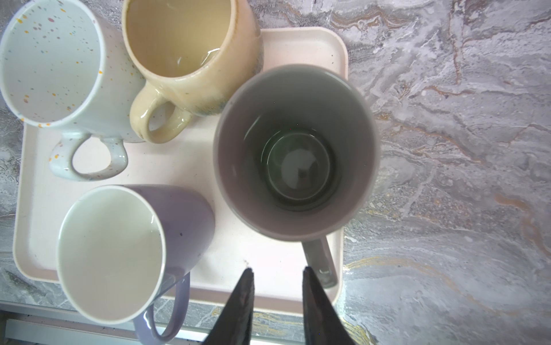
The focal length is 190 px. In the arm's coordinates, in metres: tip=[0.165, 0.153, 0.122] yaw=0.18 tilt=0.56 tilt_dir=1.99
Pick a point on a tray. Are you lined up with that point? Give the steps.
Tray: at (176, 162)
Going straight down, the gripper lands at: (290, 228)
Offset right in the picture ≈ -0.130 m
Offset up in the picture ≈ 0.067 m
Picture right, in the arm's axes = (cos(yaw), sin(yaw)) = (cos(0.18), sin(0.18)) = (0.984, 0.179)
Picture up, in the arm's axes = (-sin(yaw), cos(yaw)) = (-0.179, 0.984)
Move = offset right × picture right + offset up × picture up = -0.130 × (0.984, 0.179) + 0.067 × (-0.179, 0.984) = (-0.140, 0.043) m
Goal = tip + move = (0.165, 0.153) + (-0.140, 0.043) = (0.025, 0.196) m
Length of the move = √((-0.140)² + 0.043²) = 0.146 m
Lined up (within 0.02 m)? 0.146 ≥ 0.02, so no
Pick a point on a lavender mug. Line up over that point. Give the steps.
Lavender mug: at (136, 234)
Going straight down, the gripper lands at: (290, 228)
Offset right in the picture ≈ -0.157 m
Offset up in the picture ≈ -0.005 m
Picture right, in the arm's axes = (cos(yaw), sin(yaw)) = (cos(0.18), sin(0.18)) = (0.984, 0.179)
Picture up, in the arm's axes = (-sin(yaw), cos(yaw)) = (-0.179, 0.984)
Move = offset right × picture right + offset up × picture up = -0.157 × (0.984, 0.179) + (-0.005) × (-0.179, 0.984) = (-0.154, -0.033) m
Goal = tip + move = (0.165, 0.153) + (-0.154, -0.033) = (0.011, 0.120) m
Length of the move = √((-0.154)² + (-0.033)²) = 0.157 m
Already lined up (within 0.02 m)? 0.157 ≥ 0.02, so no
